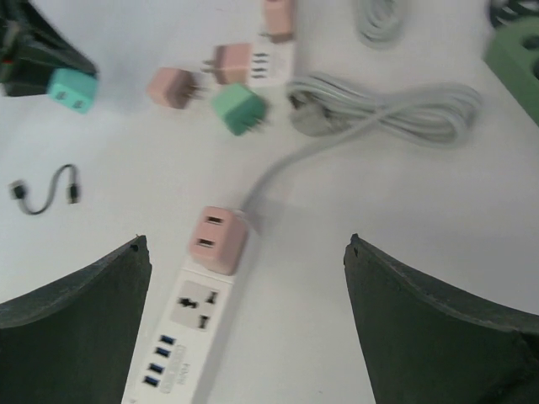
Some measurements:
**Question:** Which way — right or left — should the gripper move to back off from the teal plug at (x=73, y=86)?
**Answer:** Right.

**Question:** In the frame, are the gripper jaws left or right of the pink plug at (x=220, y=233)?
**Answer:** Right.

**Question:** quick one: does the teal plug at (x=73, y=86) move right or left to get to the green two-prong plug at (x=239, y=105)?
**Answer:** Right.

**Question:** with the pink plug at (x=220, y=233) as reference, is the teal plug at (x=73, y=86) up or down in the image
**Answer:** Up.

**Question:** Up or down: where is the pink plug at (x=220, y=233) in the image relative to the green two-prong plug at (x=239, y=105)?
**Answer:** Down.

